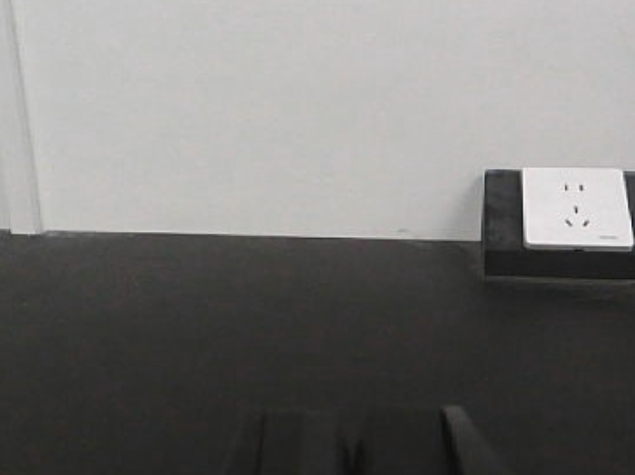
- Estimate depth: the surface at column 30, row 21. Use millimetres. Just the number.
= 771
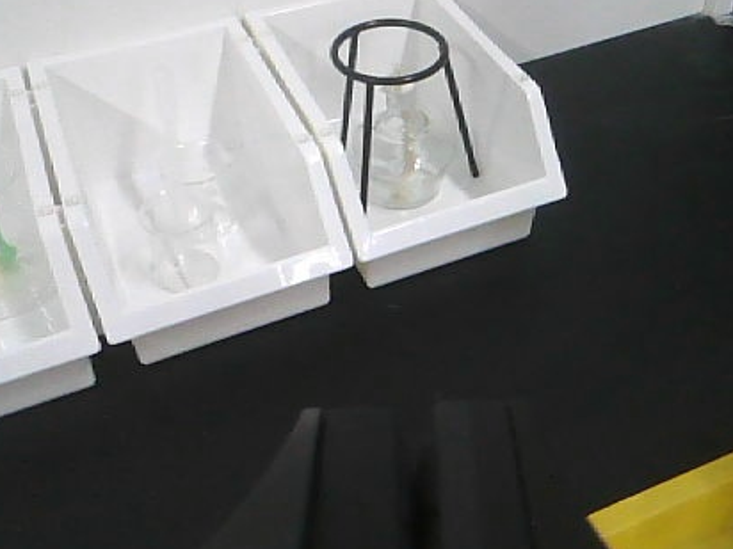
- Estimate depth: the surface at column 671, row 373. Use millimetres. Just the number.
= 541
